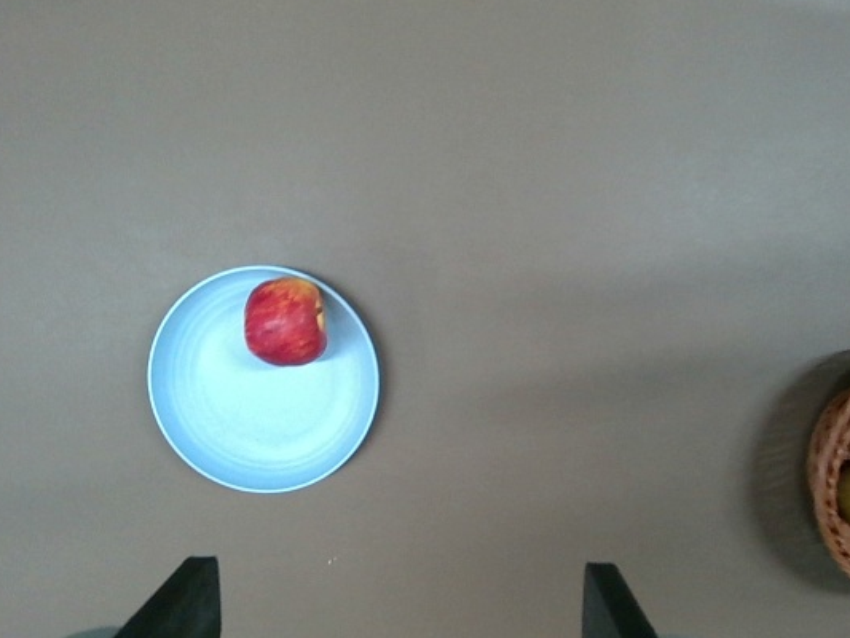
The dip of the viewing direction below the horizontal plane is 87 deg.
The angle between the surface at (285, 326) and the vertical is 82 deg.
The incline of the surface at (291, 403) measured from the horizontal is 1 deg.
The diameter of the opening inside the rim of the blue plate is 0.188 m.
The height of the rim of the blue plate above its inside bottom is 0.018 m.
